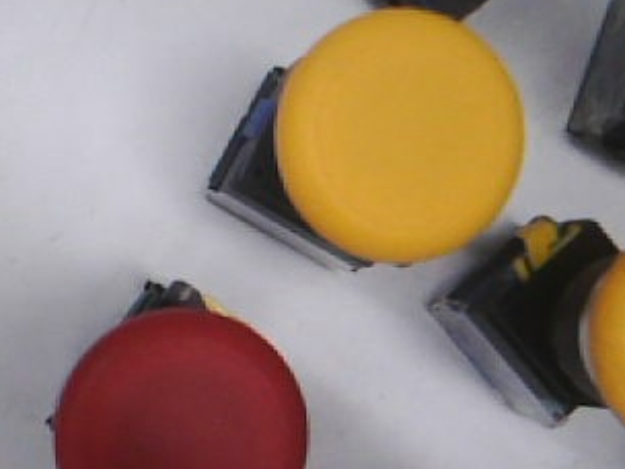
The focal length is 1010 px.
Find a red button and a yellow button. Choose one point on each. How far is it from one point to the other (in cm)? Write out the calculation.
Red button: at (179, 422), depth ≈ 14.9 cm
Yellow button: at (397, 112), depth ≈ 15.0 cm
Difference across the image ≈ 5.6 cm
Depth difference = 15.0 - 14.9 = 0.1 cm
Straight-line distance = √(difference across the image² + depth difference²) = √(5.6² + 0.1²) = 5.6 cm
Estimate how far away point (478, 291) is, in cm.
20.8
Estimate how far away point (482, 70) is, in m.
0.152
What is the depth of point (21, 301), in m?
0.219
